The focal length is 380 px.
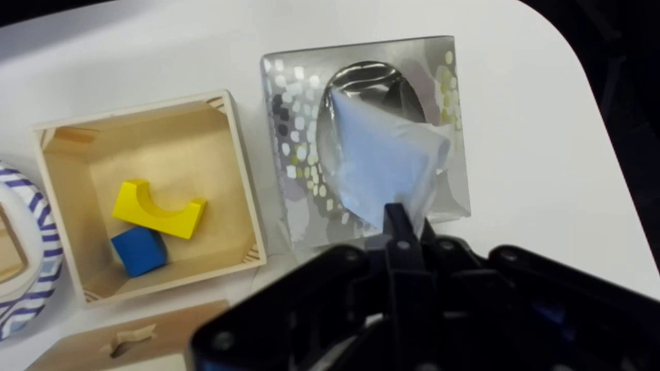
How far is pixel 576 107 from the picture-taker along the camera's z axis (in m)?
0.397

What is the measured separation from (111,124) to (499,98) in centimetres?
35.0

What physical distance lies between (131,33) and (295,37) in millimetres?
136

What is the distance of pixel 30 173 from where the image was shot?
30.8 cm

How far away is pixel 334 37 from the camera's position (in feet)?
1.120

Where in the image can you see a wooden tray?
(247, 196)

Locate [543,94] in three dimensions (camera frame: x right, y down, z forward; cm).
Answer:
(21.5, -9.4, 38.8)

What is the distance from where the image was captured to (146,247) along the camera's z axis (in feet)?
1.007

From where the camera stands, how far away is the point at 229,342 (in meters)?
0.085

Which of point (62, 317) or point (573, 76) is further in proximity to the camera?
point (573, 76)

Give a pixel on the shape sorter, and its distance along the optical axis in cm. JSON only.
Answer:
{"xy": [139, 338], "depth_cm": 27.4}

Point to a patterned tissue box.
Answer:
(294, 216)

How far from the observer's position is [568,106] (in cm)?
39.5

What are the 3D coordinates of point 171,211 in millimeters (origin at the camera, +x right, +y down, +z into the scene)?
(-139, 21, 327)

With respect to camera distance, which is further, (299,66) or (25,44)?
(25,44)

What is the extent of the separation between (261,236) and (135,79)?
0.173 m

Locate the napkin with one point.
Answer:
(382,154)

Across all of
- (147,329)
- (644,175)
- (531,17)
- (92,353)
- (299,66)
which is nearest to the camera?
(299,66)

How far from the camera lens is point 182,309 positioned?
332 mm

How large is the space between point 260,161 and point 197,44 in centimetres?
11.2

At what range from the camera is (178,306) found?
33.6 centimetres
